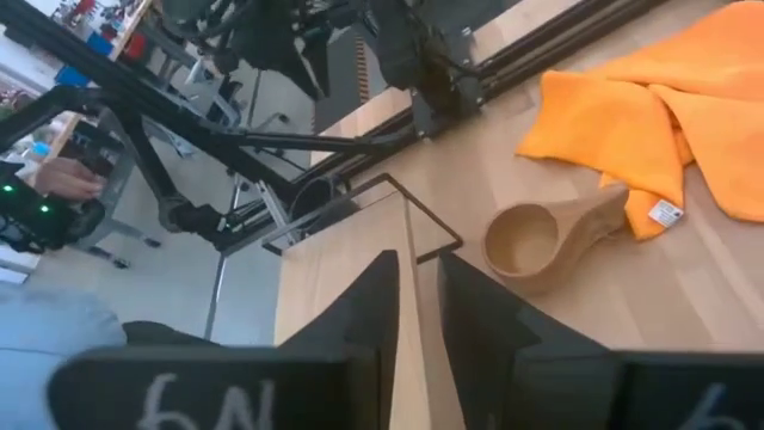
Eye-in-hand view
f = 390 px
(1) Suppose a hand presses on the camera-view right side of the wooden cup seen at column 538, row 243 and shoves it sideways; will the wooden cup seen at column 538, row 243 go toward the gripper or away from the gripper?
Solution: toward the gripper
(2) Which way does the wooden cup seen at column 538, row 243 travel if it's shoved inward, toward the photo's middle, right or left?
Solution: left
